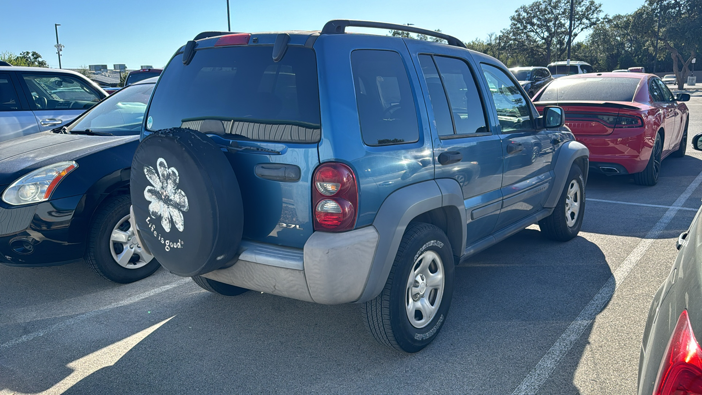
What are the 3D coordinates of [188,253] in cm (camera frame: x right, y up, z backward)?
(-87, -30, -284)

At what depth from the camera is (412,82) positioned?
326 cm

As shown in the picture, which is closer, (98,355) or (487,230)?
(98,355)

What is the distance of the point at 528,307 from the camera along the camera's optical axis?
12.7ft

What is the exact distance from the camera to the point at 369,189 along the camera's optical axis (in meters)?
2.80

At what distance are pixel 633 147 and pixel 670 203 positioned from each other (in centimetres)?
91

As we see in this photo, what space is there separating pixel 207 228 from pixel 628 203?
6.02 meters

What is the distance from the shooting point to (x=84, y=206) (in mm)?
4125

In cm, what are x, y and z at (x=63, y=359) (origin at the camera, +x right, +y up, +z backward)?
(-176, -99, -324)

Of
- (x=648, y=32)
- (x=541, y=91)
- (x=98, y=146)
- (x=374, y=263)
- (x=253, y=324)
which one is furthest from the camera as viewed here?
(x=648, y=32)

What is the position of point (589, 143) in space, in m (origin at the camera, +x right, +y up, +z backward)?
(3.33, 0.75, -7.42)

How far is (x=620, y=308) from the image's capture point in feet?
12.4

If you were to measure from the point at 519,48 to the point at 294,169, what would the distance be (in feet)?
200

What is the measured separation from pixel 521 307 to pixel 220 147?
2.43 meters

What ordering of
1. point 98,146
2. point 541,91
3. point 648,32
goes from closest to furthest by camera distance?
point 98,146
point 541,91
point 648,32

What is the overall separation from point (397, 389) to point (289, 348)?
80cm

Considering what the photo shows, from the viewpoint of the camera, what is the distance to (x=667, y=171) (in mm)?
9102

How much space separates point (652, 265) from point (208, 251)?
3.85m

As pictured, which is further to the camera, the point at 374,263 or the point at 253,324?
the point at 253,324

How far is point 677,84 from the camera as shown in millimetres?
41406

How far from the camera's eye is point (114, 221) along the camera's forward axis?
427 cm

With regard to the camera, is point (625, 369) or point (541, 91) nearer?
point (625, 369)

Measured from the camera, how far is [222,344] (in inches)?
134
